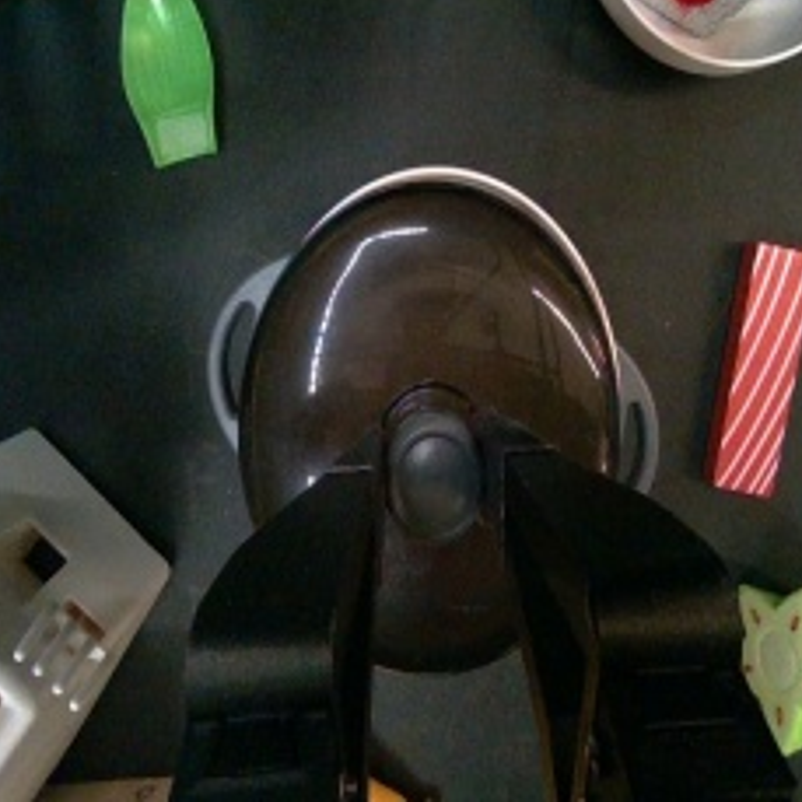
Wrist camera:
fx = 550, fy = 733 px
In terms of distance to the camera, between the white bowl and the red striped block the larger belongs to the red striped block.
The span of the red striped block from edge to edge is 29 mm.
